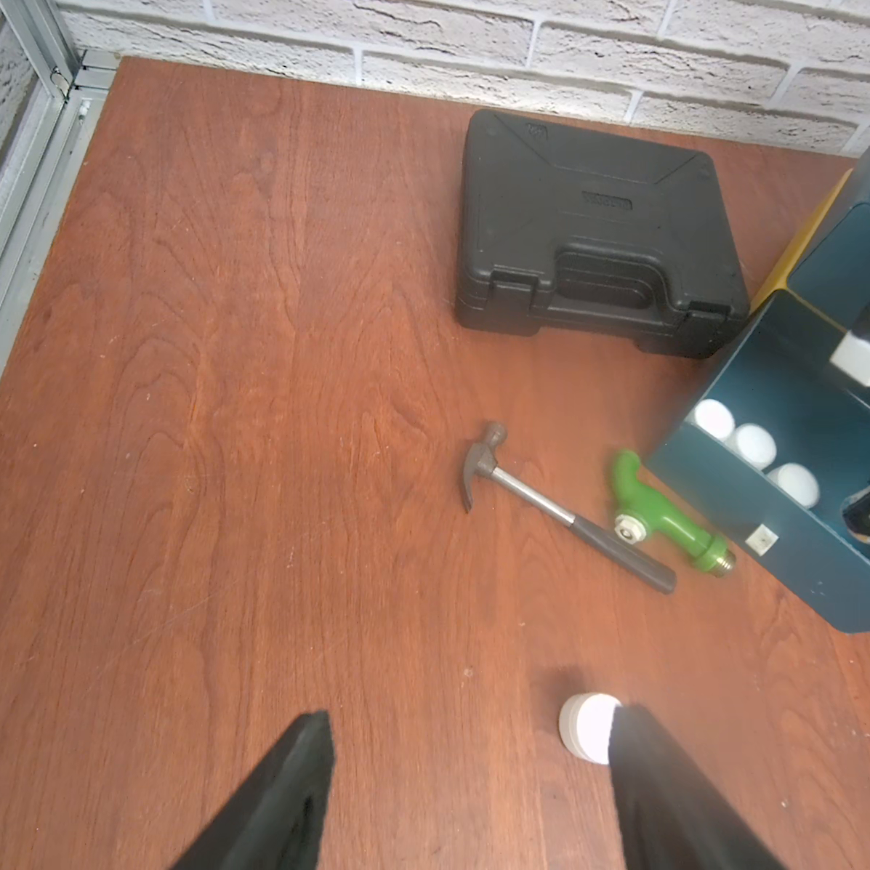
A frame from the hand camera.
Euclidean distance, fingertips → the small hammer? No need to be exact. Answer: Distance is 257 millimetres.
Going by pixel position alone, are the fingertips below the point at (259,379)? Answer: Yes.
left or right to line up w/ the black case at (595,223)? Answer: Right, I think.
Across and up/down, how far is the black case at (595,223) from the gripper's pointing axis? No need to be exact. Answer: Shift 95 millimetres right and 61 millimetres up.
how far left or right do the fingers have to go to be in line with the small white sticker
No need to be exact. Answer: Just about 202 millimetres right.
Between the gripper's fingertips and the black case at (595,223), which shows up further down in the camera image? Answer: In the camera image, the gripper's fingertips appear further down.
